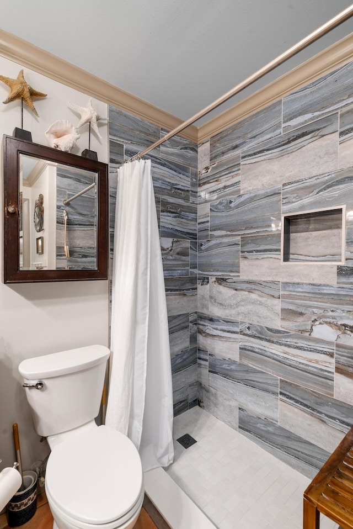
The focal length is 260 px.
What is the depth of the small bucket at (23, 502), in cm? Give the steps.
Edge pixels: (36, 472), (9, 527)
True span ≈ 30.9 cm
Apparent span = √((36 - 9)² + (527 - 472)²) = 61 px
Distance from the camera = focal length × true span / apparent span = 260 × 30.9 / 61 = 131.7 cm
